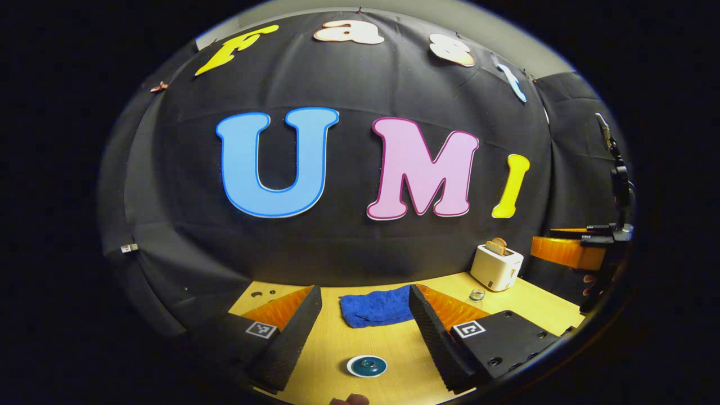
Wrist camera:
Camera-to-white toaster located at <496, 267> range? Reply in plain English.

The depth is 47.9 centimeters.

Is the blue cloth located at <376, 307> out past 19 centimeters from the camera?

Yes.

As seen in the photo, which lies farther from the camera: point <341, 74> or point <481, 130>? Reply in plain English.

Point <481, 130>, by depth.

